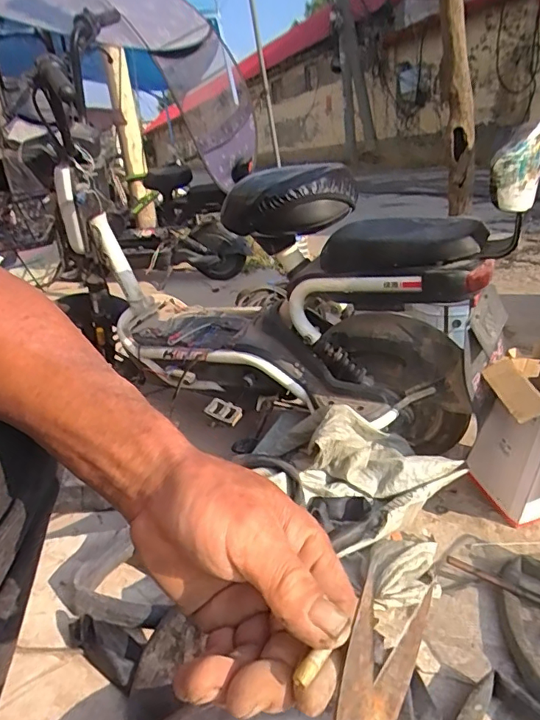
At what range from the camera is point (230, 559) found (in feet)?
0.74

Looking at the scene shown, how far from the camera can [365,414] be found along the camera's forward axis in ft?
3.42

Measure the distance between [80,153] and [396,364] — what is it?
90.5 cm

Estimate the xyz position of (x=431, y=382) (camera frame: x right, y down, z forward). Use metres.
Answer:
(0.337, 0.047, 1.036)

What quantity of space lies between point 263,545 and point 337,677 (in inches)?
2.42

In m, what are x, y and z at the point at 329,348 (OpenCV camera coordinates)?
(0.132, -0.025, 1.107)

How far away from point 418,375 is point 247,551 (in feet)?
2.90

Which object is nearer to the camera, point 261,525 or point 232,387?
point 261,525

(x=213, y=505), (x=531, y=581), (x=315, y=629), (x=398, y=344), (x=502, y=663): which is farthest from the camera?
(x=398, y=344)

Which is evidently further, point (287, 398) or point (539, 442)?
point (287, 398)

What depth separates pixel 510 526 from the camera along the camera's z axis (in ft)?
3.31

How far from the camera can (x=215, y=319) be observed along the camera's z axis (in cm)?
138.7

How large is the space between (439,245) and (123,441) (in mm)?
741

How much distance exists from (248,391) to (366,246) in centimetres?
45.7

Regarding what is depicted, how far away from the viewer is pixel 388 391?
1.07m

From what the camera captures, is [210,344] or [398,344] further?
[210,344]

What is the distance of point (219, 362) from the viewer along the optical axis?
1224 mm

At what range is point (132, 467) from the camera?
26.8cm

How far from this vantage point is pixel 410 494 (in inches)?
36.26

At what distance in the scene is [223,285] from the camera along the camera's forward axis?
2.94m

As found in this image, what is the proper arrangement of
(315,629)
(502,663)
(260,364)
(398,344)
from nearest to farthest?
1. (315,629)
2. (502,663)
3. (398,344)
4. (260,364)

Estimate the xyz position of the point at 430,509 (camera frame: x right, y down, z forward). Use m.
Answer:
(0.348, 0.326, 1.081)

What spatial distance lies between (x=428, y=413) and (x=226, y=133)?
1878mm
